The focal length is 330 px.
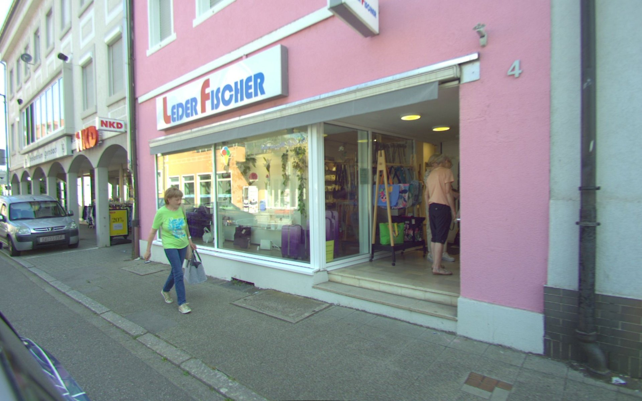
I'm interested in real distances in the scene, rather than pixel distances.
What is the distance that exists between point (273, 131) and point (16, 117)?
21749mm

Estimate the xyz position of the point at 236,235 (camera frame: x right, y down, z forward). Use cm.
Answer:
(-168, 75, 709)

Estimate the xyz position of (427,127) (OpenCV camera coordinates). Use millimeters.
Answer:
(1924, -1205, 5761)

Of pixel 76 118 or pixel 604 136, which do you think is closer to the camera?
pixel 604 136

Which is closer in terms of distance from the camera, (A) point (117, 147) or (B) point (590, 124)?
(B) point (590, 124)

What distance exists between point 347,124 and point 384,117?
558 millimetres

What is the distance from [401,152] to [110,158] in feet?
29.1

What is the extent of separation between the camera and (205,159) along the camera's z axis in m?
8.81

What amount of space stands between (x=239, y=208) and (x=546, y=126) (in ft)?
19.0

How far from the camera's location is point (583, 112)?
273 cm

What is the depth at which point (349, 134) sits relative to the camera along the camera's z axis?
6.31 m

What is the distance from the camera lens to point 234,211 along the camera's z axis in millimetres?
7419

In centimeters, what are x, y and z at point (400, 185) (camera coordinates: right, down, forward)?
(130, -21, 514)

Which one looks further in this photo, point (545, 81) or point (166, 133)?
point (166, 133)

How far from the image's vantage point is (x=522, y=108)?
9.92 feet

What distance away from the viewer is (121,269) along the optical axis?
895 cm

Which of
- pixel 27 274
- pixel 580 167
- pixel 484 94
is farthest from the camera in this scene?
pixel 27 274

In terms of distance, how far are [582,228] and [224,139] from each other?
502 cm

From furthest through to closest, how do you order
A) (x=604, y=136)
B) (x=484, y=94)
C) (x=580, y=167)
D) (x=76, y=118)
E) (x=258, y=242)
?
(x=76, y=118), (x=258, y=242), (x=484, y=94), (x=580, y=167), (x=604, y=136)

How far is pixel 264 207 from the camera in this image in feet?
22.2

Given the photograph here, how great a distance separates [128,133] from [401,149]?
22.3 ft

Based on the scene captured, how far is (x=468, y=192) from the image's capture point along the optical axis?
3308mm

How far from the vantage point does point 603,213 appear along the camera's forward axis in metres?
2.58
